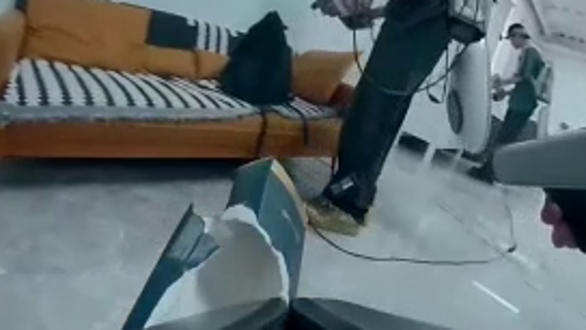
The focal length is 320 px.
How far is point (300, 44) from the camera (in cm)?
212.8
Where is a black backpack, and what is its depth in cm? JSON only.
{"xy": [255, 76], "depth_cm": 133.5}
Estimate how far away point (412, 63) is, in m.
1.131
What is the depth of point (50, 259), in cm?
70.5
